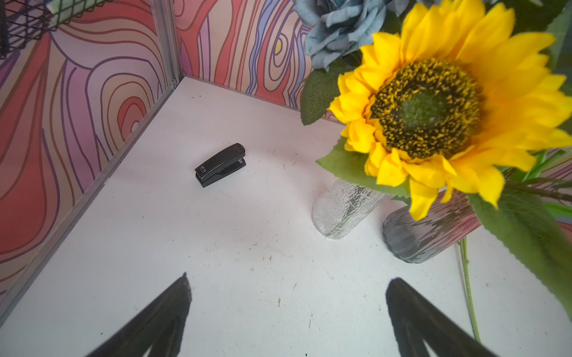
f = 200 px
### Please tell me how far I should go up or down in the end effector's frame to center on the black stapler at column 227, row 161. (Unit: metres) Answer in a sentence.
The up/down move of the end effector in its own frame that lines it up with the black stapler at column 227, row 161 is 0.064 m down.

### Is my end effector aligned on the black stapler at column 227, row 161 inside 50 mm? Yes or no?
No

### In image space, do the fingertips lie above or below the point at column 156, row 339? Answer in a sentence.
In the 2D image, the fingertips are above the point at column 156, row 339.

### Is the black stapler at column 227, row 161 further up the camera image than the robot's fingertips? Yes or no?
Yes.

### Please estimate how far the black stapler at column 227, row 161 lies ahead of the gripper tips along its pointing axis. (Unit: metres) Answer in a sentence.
The approach depth from the fingertips to the black stapler at column 227, row 161 is about 0.294 m.

